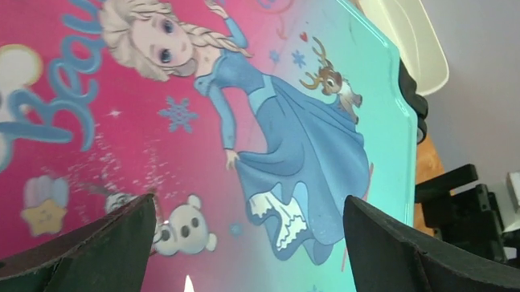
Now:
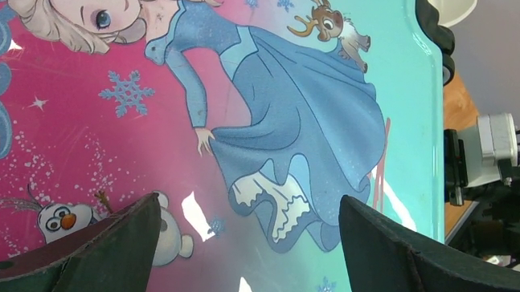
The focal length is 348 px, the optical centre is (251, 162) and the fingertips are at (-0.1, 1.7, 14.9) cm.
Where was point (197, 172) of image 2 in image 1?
[224, 184]
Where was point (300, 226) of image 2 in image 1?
[298, 240]
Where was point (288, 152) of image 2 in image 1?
[293, 179]
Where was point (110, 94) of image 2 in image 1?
[166, 113]
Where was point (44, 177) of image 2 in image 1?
[113, 170]
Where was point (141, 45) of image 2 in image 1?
[191, 79]
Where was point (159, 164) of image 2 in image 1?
[197, 173]
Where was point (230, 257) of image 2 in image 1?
[243, 257]
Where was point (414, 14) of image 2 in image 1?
[397, 83]
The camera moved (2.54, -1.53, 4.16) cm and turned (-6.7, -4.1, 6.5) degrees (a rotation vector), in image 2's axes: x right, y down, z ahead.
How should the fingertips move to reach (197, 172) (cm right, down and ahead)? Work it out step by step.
Match in image 1: (224, 184)
Lens distortion: small
Corrected for the turn = (224, 184) rotated by (6.7, 4.1, -6.5) degrees = (249, 145)
Parallax in x = 249 - 197 = 52 px
Pixels from centre = 249 - 251 = -2 px
Depth = (focal length * move right - pixels from centre * move ahead) / parallax = (348 * 2.54 - (-2) * 4.16) / 52 = (883.92 - (-8.32)) / 52 = 892.24 / 52 = 17.2 cm
Right of the camera = (x - centre x) * depth / focal length = (197 - 251) * 17.2 / 348 = -2.7 cm
Down from the camera = (y - centre y) * depth / focal length = (172 - 162) * 17.2 / 348 = 0.5 cm
From the fingertips = (right, down, depth) - fingertips = (-2.7, 0.5, 17.2) - (-0.1, 1.7, 14.9) = (-2.6, -1.2, 2.3) cm
If I closed now, would that point be between the fingertips? no
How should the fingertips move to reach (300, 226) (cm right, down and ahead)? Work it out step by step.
Match in image 1: (298, 240)
Lens distortion: small
Corrected for the turn = (298, 240) rotated by (6.7, 4.1, -6.5) degrees = (329, 192)
Parallax in y = 192 - 226 = -34 px
Pixels from centre = 192 - 162 = 30 px
Depth = (focal length * move down - pixels from centre * move ahead) / parallax = (348 * (-1.53) - 30 * 4.16) / (-34) = (-532.44 - 124.8) / (-34) = -657.24 / (-34) = 19.3 cm
Right of the camera = (x - centre x) * depth / focal length = (300 - 251) * 19.3 / 348 = 2.7 cm
Down from the camera = (y - centre y) * depth / focal length = (226 - 162) * 19.3 / 348 = 3.5 cm
From the fingertips = (right, down, depth) - fingertips = (2.7, 3.5, 19.3) - (-0.1, 1.7, 14.9) = (2.8, 1.8, 4.4) cm
If I closed now, would that point be between the fingertips? no
